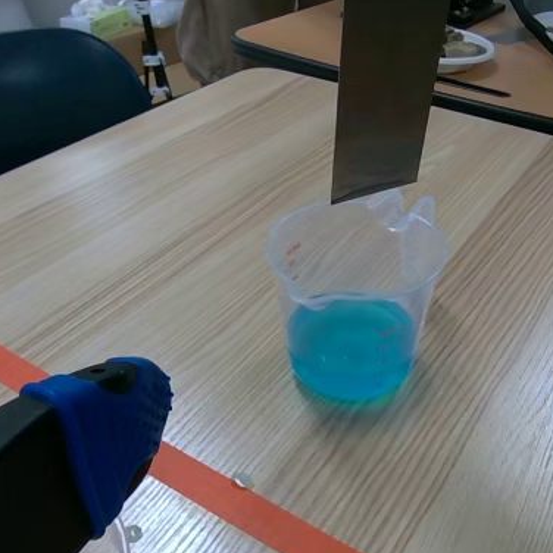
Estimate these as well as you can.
**Question:** Compare the depth of the blue-liquid cup and the blue liquid; which is closer to the camera?
**Answer:** Should be the blue liquid.

**Question:** Ignore everything else; how wide is the blue liquid? (Unit: m)
**Answer:** Just about 0.068 m.

**Question:** the blue-liquid cup how wide
(Unit: m)
**Answer:** About 0.081 m, judging by the image.

**Question:** Taking depth into account, what's the distance between the blue liquid at (353, 346) and the blue-liquid cup at (356, 265)? (Unit: m)
**Answer:** It comes to 0.073 m.

